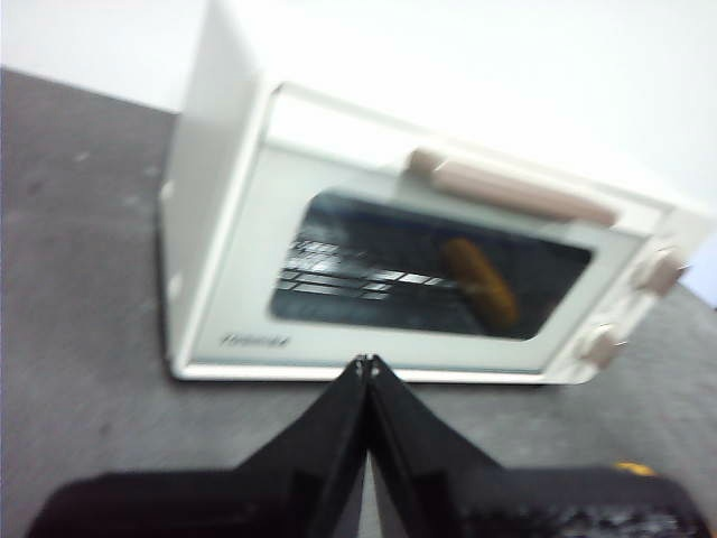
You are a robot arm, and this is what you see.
How much distance separates the camera from the beige handle at pixel (499, 189) in centimeters? Answer: 26 cm
